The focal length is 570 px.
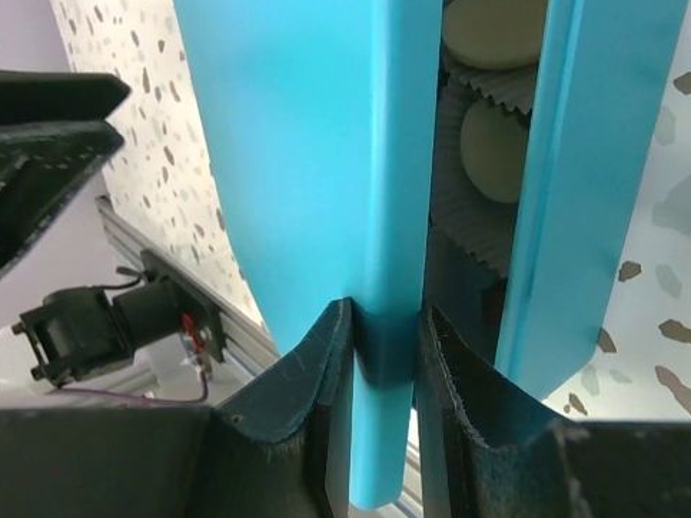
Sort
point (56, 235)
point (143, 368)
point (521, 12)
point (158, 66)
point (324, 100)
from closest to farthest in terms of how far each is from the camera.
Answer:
point (324, 100) < point (521, 12) < point (158, 66) < point (56, 235) < point (143, 368)

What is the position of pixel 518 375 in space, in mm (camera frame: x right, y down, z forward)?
(53, 35, 168)

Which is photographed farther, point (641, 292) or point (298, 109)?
point (641, 292)

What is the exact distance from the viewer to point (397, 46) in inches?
3.88

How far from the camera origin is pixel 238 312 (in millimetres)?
518

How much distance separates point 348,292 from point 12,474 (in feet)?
0.362

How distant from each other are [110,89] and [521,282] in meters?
0.216

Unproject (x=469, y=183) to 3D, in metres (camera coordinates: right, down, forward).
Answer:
(0.046, -0.028, 0.206)

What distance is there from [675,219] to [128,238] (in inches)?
28.42

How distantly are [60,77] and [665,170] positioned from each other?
0.256 metres

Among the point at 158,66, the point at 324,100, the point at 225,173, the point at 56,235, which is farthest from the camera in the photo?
the point at 56,235

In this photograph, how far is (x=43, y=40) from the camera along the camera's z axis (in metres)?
0.730

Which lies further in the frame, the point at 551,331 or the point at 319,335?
the point at 551,331

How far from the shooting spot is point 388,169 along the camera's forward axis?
11.0 cm

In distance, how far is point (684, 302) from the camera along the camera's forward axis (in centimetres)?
17.1

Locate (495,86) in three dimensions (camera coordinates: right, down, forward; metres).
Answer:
(0.048, -0.055, 0.176)

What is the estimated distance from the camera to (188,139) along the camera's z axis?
47.3cm

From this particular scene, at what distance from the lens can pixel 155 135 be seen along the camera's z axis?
54.0cm

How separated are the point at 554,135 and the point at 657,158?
0.055 meters

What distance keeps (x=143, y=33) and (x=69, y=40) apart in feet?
0.874

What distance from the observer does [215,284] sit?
55.0cm

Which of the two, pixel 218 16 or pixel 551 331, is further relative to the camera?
pixel 218 16

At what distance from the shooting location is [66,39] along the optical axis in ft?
2.248
